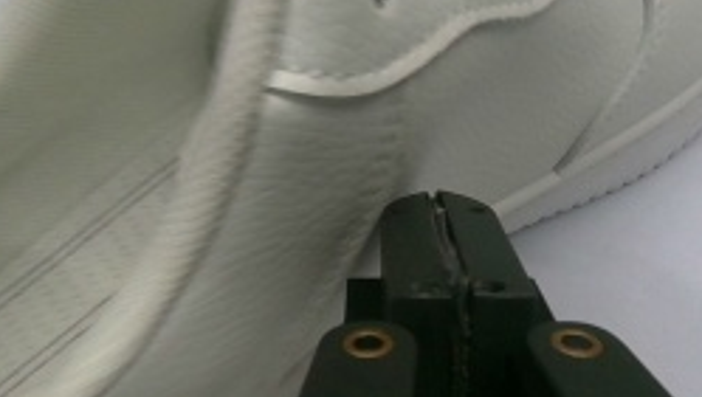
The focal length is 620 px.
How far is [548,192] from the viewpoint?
0.150 m

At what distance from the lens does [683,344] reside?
0.146m

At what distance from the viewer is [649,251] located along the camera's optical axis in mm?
160

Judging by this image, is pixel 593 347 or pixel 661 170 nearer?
pixel 593 347

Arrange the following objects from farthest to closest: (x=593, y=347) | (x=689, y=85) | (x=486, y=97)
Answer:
(x=689, y=85)
(x=486, y=97)
(x=593, y=347)

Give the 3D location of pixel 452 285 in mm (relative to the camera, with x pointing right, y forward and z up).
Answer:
(14, 81, -12)

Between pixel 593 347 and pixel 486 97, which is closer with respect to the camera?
pixel 593 347

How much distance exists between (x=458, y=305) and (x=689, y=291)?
0.104m

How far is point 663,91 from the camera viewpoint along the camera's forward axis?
15.0cm

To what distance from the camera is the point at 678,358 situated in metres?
0.144

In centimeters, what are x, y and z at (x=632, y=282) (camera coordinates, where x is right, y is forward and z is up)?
(7.3, 15.6, -2.2)

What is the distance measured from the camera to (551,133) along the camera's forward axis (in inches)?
5.50

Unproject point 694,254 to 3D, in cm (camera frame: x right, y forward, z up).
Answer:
(9.1, 15.7, -1.5)

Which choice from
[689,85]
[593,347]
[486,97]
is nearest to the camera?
[593,347]

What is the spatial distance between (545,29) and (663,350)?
3.29 inches

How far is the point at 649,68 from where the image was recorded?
144 millimetres

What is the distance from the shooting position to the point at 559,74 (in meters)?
0.133

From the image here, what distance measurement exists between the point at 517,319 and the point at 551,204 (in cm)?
8.9

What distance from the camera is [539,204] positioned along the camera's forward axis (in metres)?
0.154

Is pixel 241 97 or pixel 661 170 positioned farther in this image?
pixel 661 170

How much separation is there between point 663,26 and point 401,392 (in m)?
0.119

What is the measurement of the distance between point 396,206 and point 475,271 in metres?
0.025
